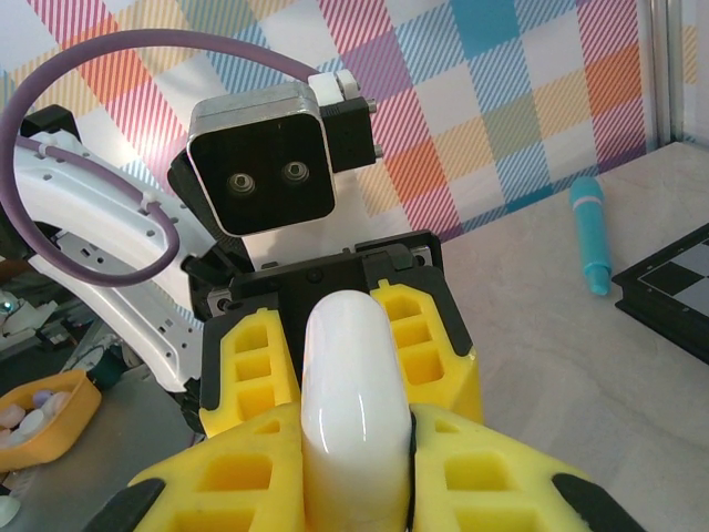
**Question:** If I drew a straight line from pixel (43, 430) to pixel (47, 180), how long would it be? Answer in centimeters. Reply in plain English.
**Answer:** 58.7 cm or so.

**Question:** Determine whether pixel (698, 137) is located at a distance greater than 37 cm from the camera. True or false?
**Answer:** True.

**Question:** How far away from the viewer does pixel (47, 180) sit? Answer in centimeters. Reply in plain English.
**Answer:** Depth: 30.3 cm.

